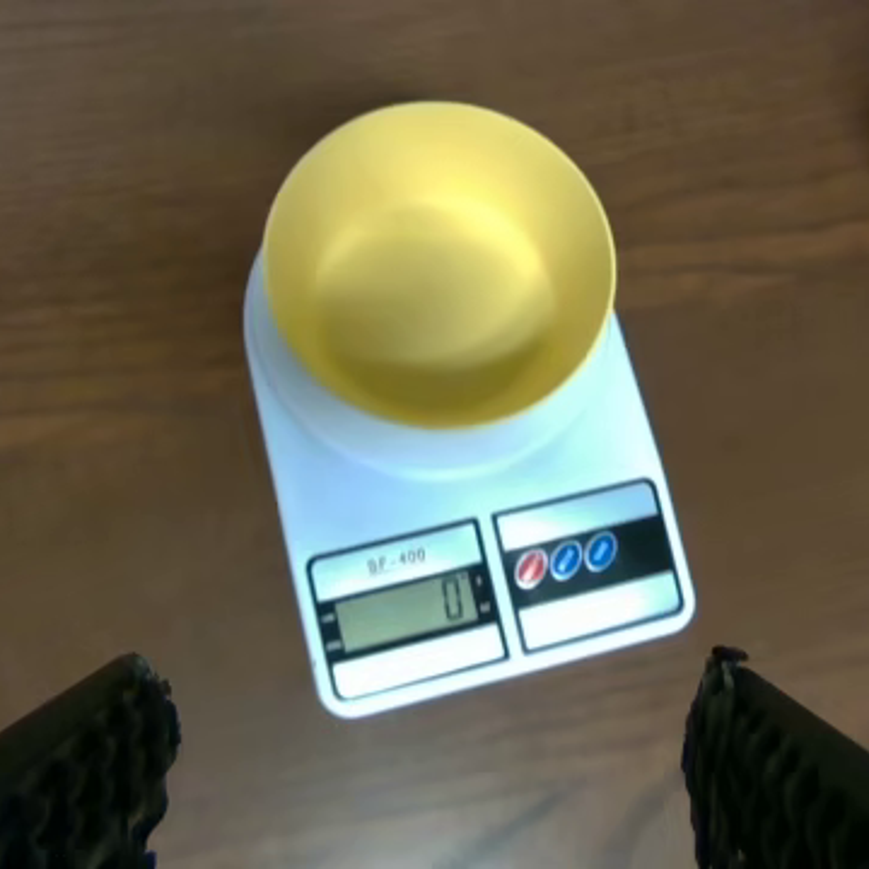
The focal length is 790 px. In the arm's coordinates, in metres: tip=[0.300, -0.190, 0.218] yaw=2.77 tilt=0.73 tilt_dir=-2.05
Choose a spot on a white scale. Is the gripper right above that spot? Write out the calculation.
White scale: at (488, 566)
Where the gripper would land: (379, 669)
Error right in the image ~ 0.041 m
Error up in the image ~ 0.038 m
Image right, in the arm's axes = (cos(yaw), sin(yaw)) = (cos(2.77), sin(2.77)) = (-0.932, 0.363)
Image up, in the arm's axes = (-sin(yaw), cos(yaw)) = (-0.363, -0.932)
Move = error right * image right + error up * image up = 0.041 * (-0.932, 0.363) + 0.038 * (-0.363, -0.932) = (-0.052, -0.021) m
Target = tip + move = (0.300, -0.190) + (-0.052, -0.021) = (0.248, -0.211) m
Distance to move = sqrt((-0.052)**2 + (-0.021)**2) = 0.056 m
Lined up (within 0.02 m)? 0.056 >= 0.02, so no
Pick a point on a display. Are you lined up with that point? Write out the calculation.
Display: at (418, 607)
Where the gripper would land: (379, 669)
Error right in the image ~ 0.015 m
Error up in the image ~ 0.023 m
Image right, in the arm's axes = (cos(yaw), sin(yaw)) = (cos(2.77), sin(2.77)) = (-0.932, 0.363)
Image up, in the arm's axes = (-sin(yaw), cos(yaw)) = (-0.363, -0.932)
Move = error right * image right + error up * image up = 0.015 * (-0.932, 0.363) + 0.023 * (-0.363, -0.932) = (-0.022, -0.016) m
Target = tip + move = (0.300, -0.190) + (-0.022, -0.016) = (0.278, -0.206) m
Distance to move = sqrt((-0.022)**2 + (-0.016)**2) = 0.027 m
Lined up (within 0.02 m)? 0.027 >= 0.02, so no
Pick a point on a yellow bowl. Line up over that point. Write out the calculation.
Yellow bowl: at (440, 245)
Where the gripper would land: (379, 669)
Error right in the image ~ 0.018 m
Error up in the image ~ 0.160 m
Image right, in the arm's axes = (cos(yaw), sin(yaw)) = (cos(2.77), sin(2.77)) = (-0.932, 0.363)
Image up, in the arm's axes = (-sin(yaw), cos(yaw)) = (-0.363, -0.932)
Move = error right * image right + error up * image up = 0.018 * (-0.932, 0.363) + 0.160 * (-0.363, -0.932) = (-0.075, -0.143) m
Target = tip + move = (0.300, -0.190) + (-0.075, -0.143) = (0.225, -0.333) m
Distance to move = sqrt((-0.075)**2 + (-0.143)**2) = 0.161 m
Lined up before moving (within 0.02 m)? 0.161 >= 0.02, so no
